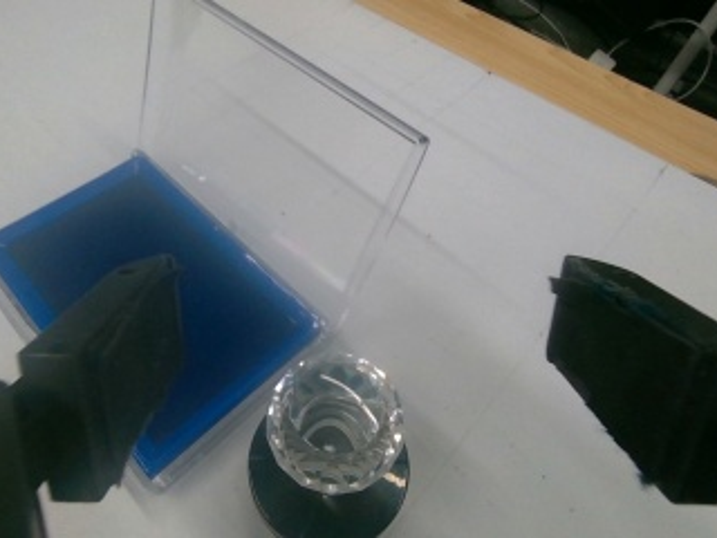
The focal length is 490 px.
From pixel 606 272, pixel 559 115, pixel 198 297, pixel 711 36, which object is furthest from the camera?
pixel 711 36

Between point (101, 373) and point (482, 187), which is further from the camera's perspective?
point (482, 187)

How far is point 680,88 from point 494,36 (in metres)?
1.362

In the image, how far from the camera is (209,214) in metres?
0.220

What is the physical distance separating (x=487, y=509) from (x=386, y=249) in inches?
4.62

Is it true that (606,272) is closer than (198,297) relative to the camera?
Yes

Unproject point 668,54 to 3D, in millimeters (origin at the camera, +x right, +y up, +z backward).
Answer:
(907, 628, -1481)

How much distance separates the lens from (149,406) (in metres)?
0.079

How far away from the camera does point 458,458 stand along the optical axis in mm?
185

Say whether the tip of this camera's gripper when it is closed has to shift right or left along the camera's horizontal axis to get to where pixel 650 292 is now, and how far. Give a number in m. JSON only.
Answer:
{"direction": "right", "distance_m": 0.047}

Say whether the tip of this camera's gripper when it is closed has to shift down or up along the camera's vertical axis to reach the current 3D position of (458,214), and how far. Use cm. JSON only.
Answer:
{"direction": "up", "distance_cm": 3.5}

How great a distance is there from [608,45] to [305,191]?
5.586 ft

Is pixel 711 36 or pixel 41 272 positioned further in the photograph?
pixel 711 36

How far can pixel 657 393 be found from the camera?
0.074 m

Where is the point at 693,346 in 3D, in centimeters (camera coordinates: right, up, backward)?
(4.5, -1.0, -6.9)

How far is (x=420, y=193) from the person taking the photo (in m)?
0.260

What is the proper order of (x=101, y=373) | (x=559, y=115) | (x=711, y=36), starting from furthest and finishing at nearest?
(x=711, y=36) → (x=559, y=115) → (x=101, y=373)

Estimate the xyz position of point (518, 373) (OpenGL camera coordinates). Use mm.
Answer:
(66, -43, -207)

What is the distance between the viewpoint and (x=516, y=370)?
0.681 ft

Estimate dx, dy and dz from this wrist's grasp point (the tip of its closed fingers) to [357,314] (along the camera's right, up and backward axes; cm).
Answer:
(-0.2, -1.4, -10.2)

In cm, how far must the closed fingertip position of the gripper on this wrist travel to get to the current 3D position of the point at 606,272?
4.9

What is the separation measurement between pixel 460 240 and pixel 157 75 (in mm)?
214

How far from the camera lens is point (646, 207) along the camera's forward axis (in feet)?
0.884

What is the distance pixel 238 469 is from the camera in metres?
0.174

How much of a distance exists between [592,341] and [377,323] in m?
0.131

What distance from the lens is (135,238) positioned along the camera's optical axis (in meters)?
0.210

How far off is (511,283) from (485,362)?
0.044 metres
